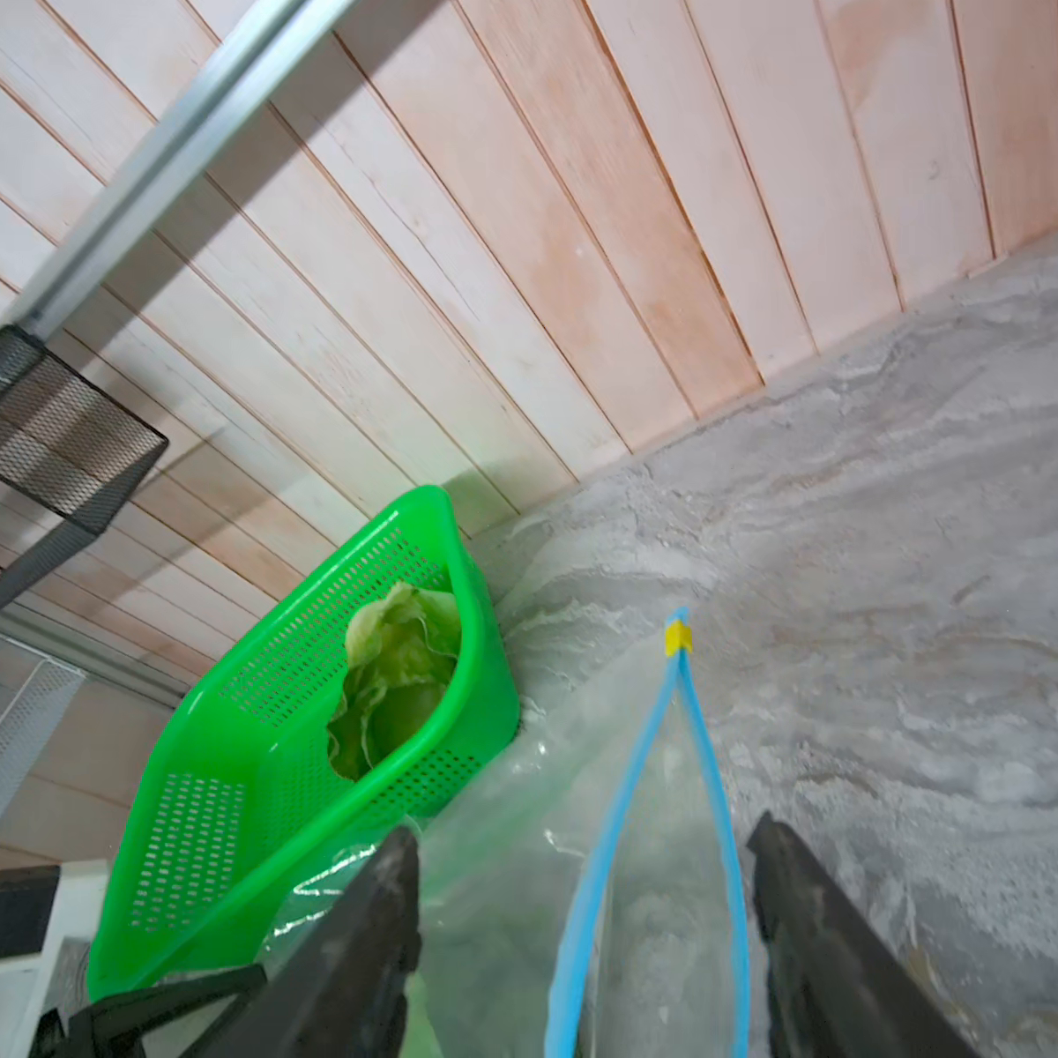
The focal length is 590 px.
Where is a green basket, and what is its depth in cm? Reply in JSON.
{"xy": [248, 813], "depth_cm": 57.8}
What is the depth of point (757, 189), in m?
0.424
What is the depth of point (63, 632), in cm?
75.6
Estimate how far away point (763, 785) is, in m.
0.330
